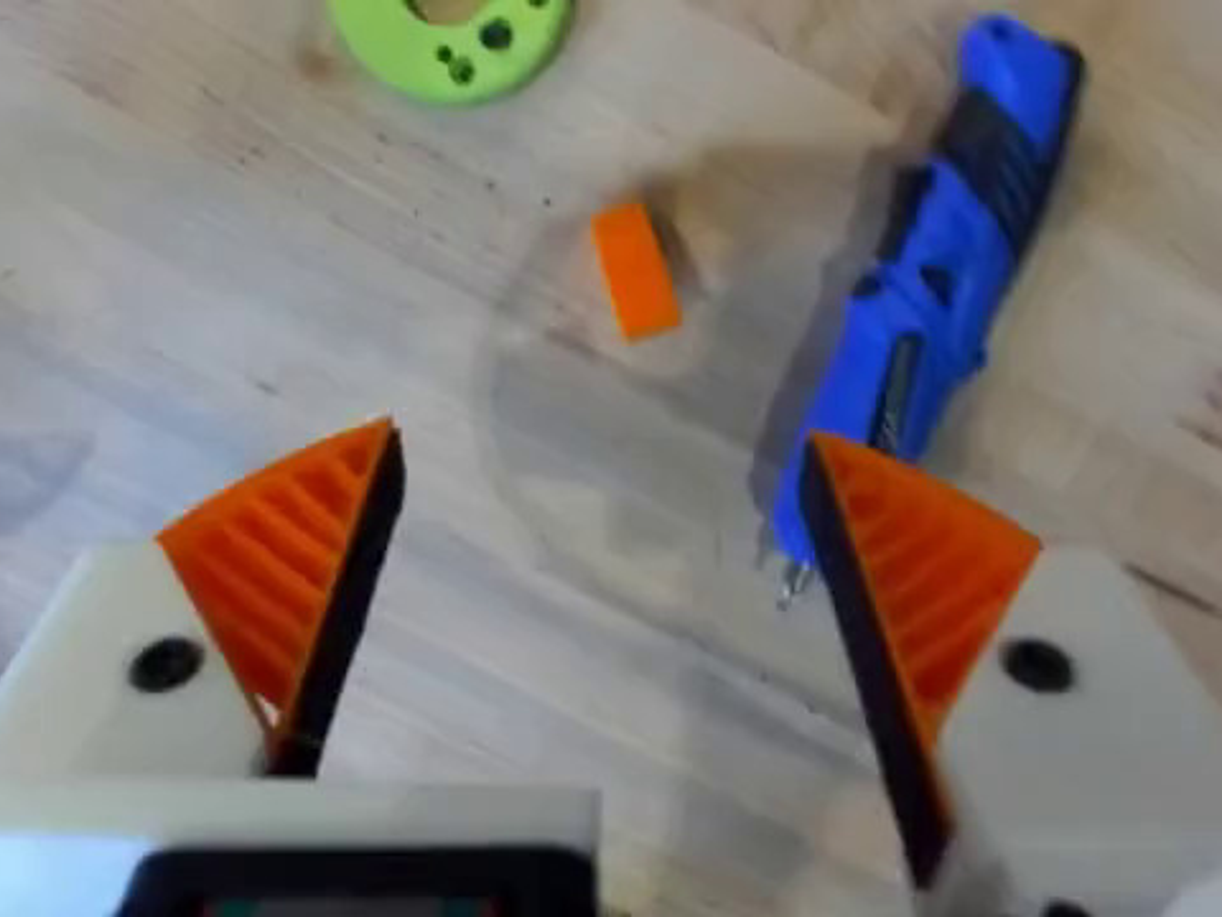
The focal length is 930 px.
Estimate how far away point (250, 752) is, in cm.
12.3
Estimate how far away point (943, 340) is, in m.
0.336
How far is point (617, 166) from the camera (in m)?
0.368
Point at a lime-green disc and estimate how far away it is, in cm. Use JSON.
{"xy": [454, 64], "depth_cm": 34.5}
